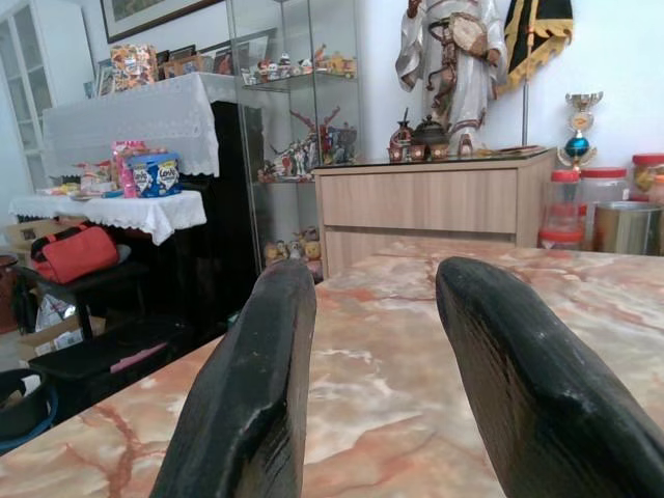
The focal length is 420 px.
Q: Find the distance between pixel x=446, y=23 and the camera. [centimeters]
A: around 127.1 cm
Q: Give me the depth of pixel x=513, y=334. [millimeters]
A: around 67 mm
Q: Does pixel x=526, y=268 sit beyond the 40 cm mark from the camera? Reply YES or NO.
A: YES
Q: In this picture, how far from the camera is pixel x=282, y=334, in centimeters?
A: around 6.7 cm
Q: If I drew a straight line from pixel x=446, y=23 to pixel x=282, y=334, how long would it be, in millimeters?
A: around 1440 mm
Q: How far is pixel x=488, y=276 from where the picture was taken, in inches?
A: around 3.3 in
